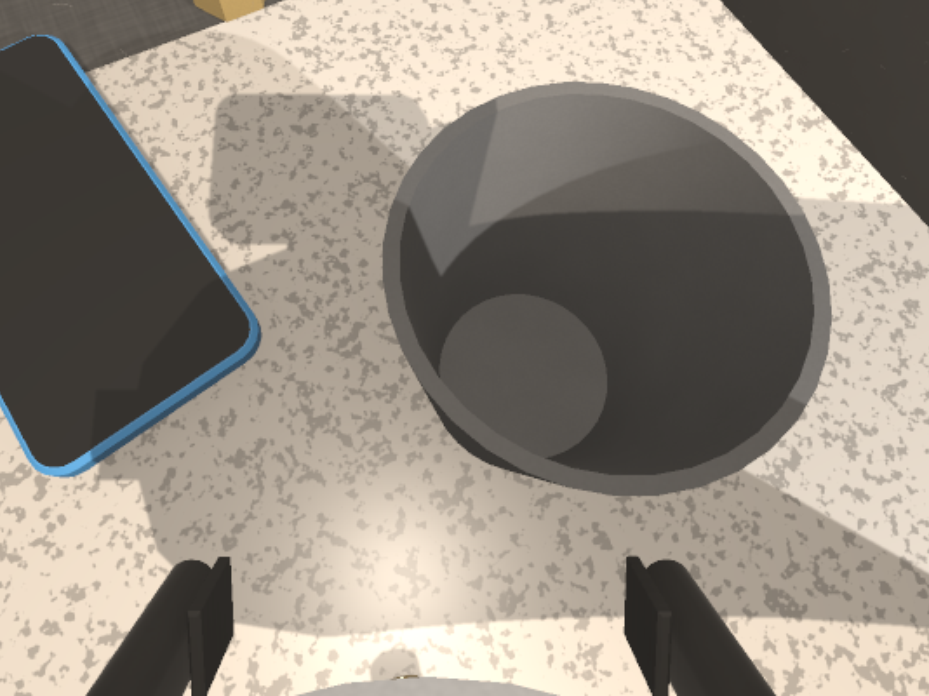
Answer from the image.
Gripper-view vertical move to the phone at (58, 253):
up
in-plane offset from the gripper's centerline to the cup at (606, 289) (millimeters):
right: 49; up: 38
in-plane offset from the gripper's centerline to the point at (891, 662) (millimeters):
right: 119; down: 54
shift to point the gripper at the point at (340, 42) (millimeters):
left: 32; up: 120
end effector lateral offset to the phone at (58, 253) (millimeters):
left: 111
